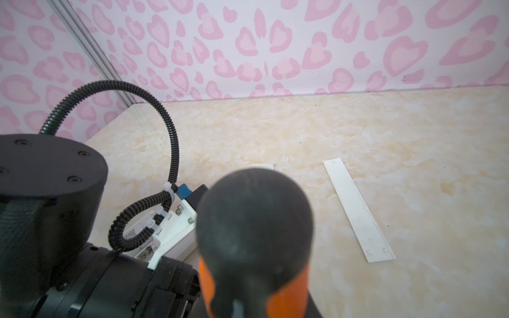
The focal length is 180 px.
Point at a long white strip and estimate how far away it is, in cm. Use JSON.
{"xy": [375, 246], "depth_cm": 20.8}
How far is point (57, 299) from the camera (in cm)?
11.5
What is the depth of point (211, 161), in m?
0.374
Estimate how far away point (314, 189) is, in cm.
27.7
